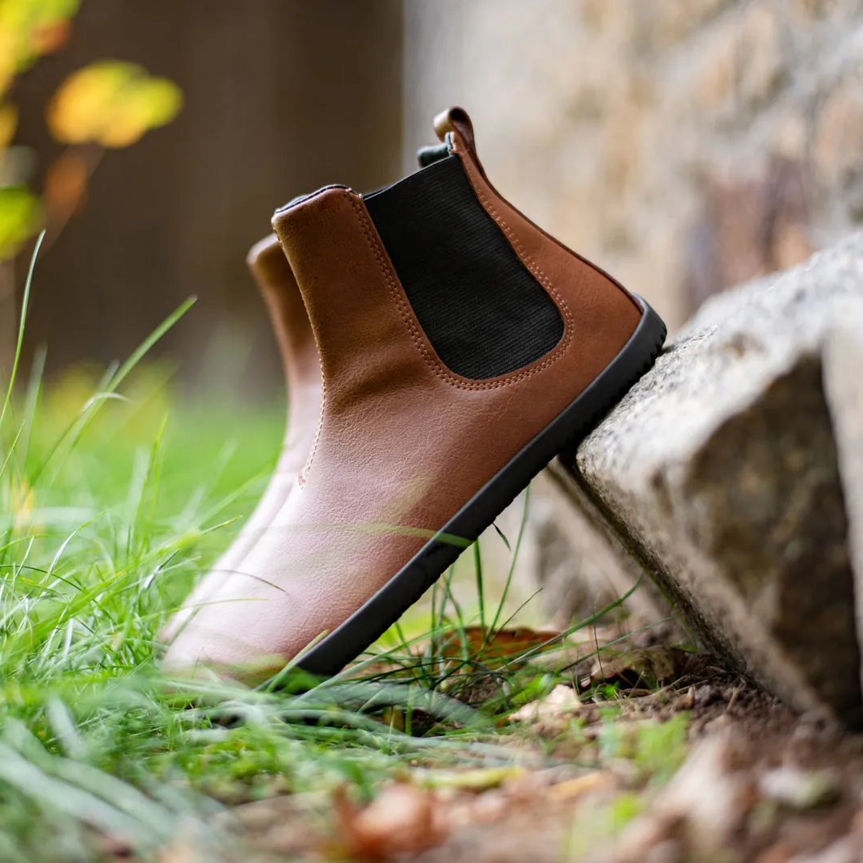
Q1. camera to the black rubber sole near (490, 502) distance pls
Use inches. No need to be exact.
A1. 22

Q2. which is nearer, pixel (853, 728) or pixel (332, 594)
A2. pixel (853, 728)

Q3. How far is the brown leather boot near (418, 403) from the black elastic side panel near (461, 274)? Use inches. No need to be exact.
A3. 3

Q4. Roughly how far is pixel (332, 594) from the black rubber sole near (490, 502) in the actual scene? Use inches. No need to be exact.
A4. 3

